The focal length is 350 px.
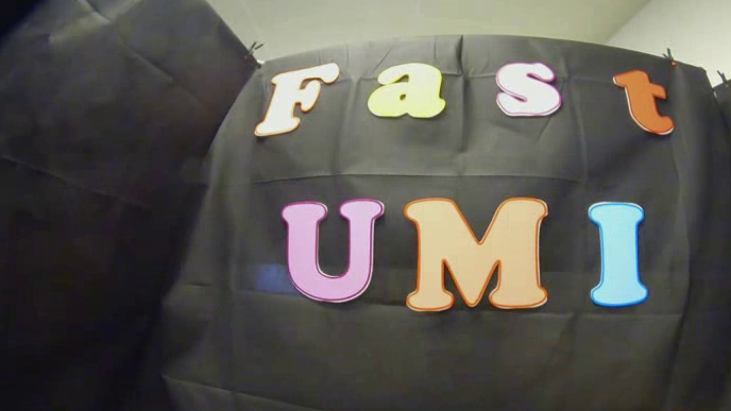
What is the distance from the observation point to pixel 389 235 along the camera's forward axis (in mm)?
806

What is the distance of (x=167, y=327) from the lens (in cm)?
83.5

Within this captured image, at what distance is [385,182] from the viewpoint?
2.819ft

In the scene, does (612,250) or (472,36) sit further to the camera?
(472,36)

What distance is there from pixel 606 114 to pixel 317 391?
114.5cm

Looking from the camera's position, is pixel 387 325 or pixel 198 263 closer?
pixel 387 325

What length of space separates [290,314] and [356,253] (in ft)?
0.83

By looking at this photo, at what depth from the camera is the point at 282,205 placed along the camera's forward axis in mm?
945

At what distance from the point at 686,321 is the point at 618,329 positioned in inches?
7.76

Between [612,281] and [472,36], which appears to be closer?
[612,281]

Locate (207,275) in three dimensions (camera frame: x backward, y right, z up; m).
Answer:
(-0.920, -0.484, -0.213)

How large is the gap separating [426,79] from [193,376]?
3.958 ft

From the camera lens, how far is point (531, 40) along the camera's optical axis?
86.4 centimetres

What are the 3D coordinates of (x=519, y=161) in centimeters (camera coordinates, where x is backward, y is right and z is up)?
(-76.1, 36.7, 13.4)

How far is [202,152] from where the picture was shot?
39.48 inches

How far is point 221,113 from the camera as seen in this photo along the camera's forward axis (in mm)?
1050

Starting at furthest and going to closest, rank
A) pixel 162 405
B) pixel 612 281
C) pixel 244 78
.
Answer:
pixel 244 78 → pixel 162 405 → pixel 612 281

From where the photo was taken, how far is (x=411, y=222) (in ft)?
2.61

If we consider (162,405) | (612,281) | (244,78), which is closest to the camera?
(612,281)

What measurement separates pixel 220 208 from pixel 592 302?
1.08 m

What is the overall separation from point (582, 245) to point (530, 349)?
0.31m

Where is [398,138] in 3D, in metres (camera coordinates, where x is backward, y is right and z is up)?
(-0.897, 0.085, 0.208)

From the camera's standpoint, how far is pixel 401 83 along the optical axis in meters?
0.95
